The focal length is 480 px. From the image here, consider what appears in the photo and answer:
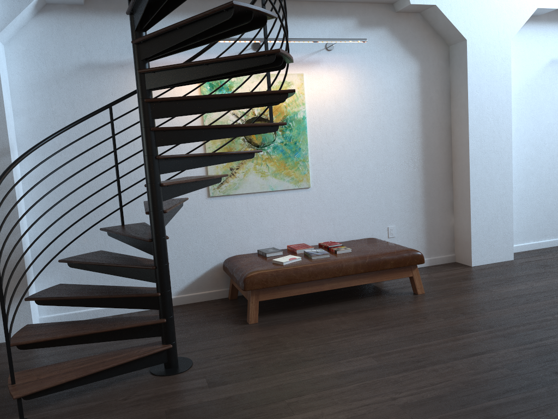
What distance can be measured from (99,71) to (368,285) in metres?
3.39

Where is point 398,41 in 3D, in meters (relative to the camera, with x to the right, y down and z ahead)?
(1.33, -1.87, 5.38)

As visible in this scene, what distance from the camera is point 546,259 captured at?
5.66 meters

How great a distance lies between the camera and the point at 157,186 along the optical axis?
325 cm

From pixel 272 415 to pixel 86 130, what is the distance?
313cm

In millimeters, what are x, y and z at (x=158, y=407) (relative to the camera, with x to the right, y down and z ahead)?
(-717, 1176, 2869)

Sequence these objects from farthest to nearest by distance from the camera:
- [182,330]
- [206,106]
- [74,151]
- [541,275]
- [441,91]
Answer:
[441,91]
[541,275]
[74,151]
[182,330]
[206,106]

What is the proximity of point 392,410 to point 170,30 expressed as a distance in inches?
99.0

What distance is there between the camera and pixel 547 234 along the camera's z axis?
628 centimetres

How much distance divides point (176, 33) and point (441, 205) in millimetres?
3964

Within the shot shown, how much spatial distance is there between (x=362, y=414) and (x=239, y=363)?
3.50ft

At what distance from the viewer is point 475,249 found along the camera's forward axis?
559 cm

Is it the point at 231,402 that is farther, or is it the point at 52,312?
the point at 52,312

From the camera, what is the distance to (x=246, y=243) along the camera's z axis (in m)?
5.05

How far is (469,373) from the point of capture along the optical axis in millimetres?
3029

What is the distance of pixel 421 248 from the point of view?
571 cm

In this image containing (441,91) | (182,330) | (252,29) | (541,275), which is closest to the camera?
(252,29)

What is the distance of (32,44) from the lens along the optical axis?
4.29m

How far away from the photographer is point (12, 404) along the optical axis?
3033mm

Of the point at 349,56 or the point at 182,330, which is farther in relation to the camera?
the point at 349,56

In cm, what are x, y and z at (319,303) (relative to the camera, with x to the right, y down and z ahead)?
(39, 90, 464)

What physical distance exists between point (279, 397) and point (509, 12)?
4.93m
